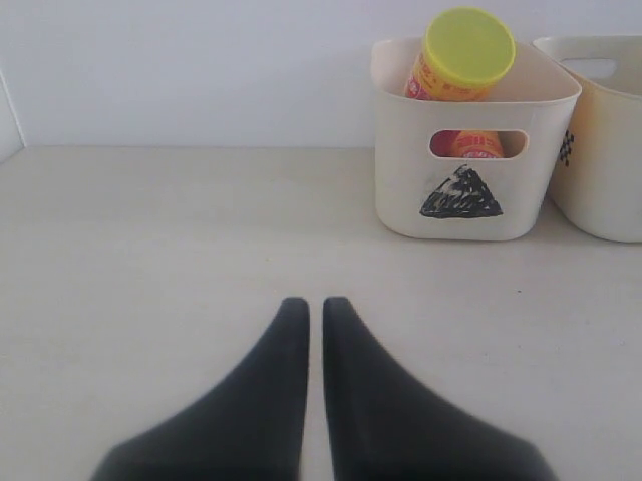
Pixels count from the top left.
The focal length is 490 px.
Query: Estimate depth: the triangle bin. I need it in centimetres.
Result: Close to 44.5 centimeters.
Query: Nearer to camera: the point at (x=598, y=276), or the point at (x=323, y=112)?
Result: The point at (x=598, y=276) is closer to the camera.
Query: What's the distance to the point at (x=471, y=290) from the camera position, in centimetres?
Result: Around 41.1 centimeters.
